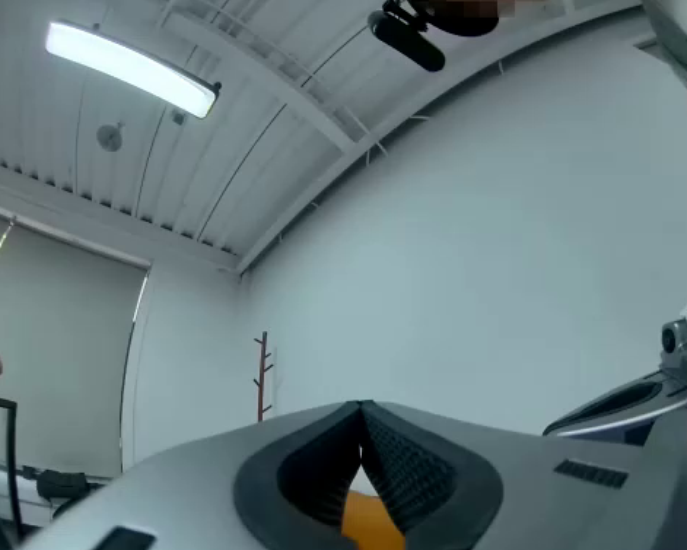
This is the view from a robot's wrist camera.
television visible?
No
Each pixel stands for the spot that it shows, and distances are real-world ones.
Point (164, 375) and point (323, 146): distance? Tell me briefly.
approx 2.34 m
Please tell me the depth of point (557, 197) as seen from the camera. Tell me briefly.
It's about 0.65 m away.
